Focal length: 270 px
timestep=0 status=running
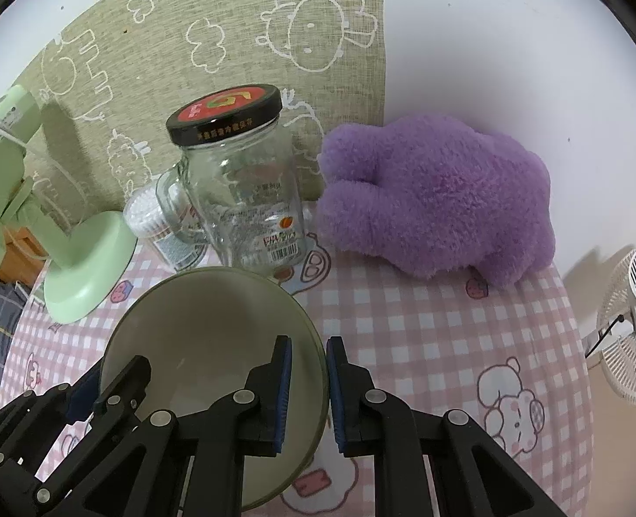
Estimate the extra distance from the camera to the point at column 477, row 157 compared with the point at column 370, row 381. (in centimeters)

Approx. 7.3 cm

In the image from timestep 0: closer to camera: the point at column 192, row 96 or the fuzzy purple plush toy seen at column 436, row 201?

The fuzzy purple plush toy seen at column 436, row 201

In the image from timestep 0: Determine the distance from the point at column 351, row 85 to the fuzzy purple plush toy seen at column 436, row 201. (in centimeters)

Approx. 12.0 cm

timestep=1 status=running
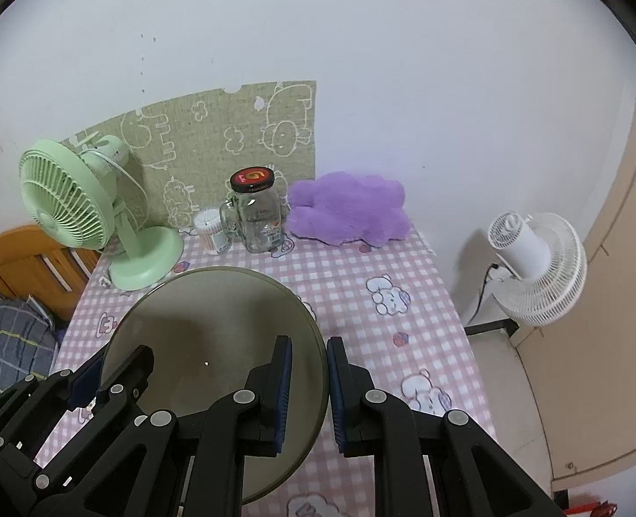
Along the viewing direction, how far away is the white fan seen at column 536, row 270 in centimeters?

Approx. 45.7 cm

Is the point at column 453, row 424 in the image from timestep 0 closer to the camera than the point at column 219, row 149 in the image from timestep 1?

Yes

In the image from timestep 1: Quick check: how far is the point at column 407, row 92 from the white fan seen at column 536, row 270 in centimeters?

Approx. 46.2 cm

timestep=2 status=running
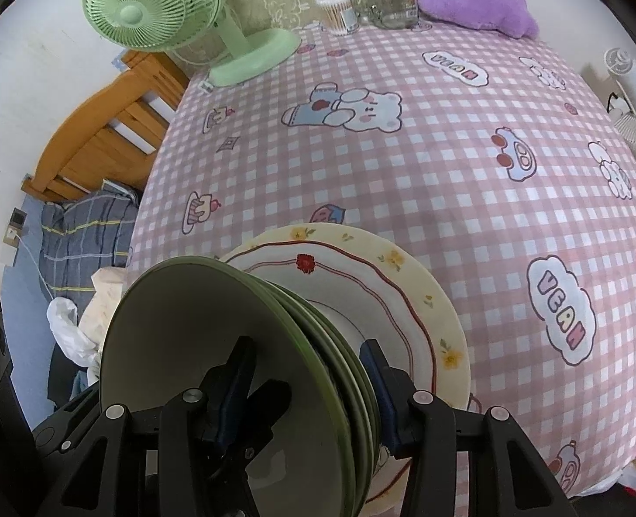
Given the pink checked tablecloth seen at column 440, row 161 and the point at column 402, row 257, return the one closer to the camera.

The point at column 402, row 257

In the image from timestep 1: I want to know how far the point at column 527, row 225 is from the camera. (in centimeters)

Approx. 43.4 cm

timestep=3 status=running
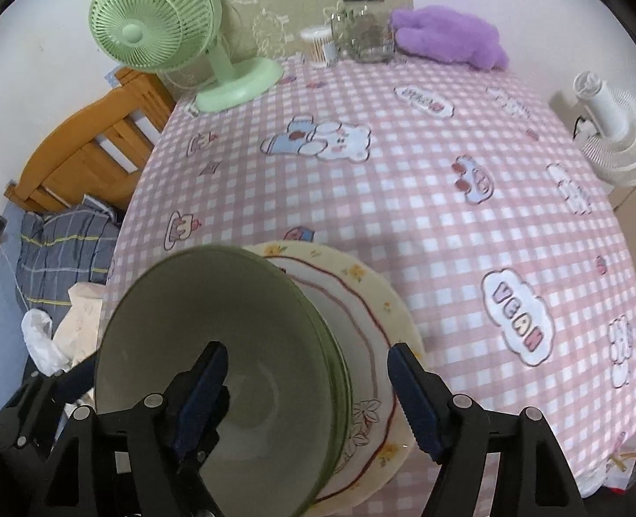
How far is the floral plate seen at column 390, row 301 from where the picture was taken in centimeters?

Approx. 16.9 cm

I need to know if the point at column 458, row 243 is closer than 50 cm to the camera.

Yes

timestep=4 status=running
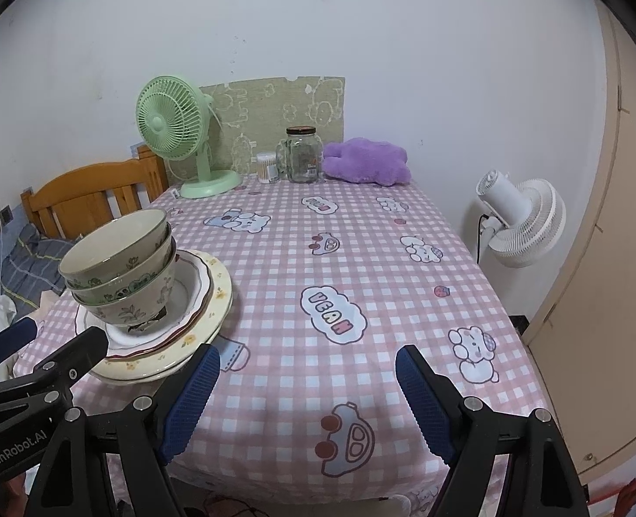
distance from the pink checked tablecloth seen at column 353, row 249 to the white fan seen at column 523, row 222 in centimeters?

Approx. 52.7 cm

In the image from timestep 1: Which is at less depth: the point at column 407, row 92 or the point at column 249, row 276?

The point at column 249, row 276

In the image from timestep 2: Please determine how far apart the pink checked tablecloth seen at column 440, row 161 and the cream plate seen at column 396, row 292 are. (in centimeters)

Approx. 14.2 cm

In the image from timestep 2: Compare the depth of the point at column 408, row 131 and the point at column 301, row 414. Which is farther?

The point at column 408, row 131

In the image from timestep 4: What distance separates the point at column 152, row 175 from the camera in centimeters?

Approx. 70.4 cm

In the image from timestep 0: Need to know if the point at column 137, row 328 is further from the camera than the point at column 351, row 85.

No

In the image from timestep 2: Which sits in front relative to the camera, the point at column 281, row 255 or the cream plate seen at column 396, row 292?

The cream plate seen at column 396, row 292

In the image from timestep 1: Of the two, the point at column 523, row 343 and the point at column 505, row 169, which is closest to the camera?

The point at column 505, row 169

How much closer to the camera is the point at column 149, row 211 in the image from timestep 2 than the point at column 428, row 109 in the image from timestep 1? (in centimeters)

11.9 cm

